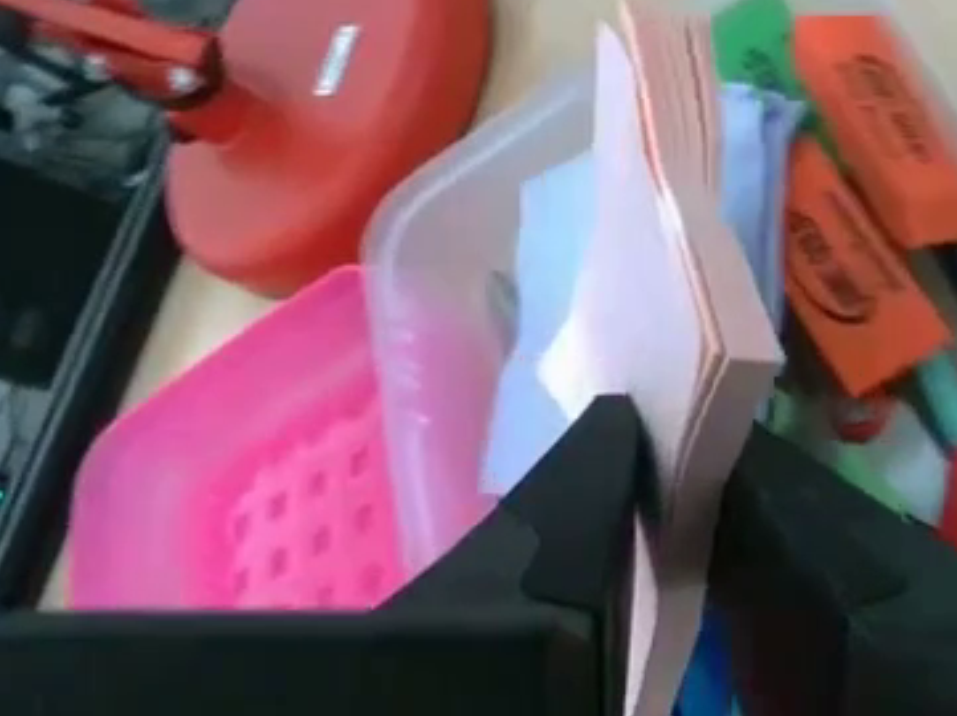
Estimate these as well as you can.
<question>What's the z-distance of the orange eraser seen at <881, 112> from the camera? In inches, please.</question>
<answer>Approx. 6.1 inches.</answer>
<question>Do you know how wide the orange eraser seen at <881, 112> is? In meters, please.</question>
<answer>Approx. 0.020 meters.</answer>
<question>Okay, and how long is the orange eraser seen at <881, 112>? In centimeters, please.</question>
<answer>Approx. 4.7 centimeters.</answer>
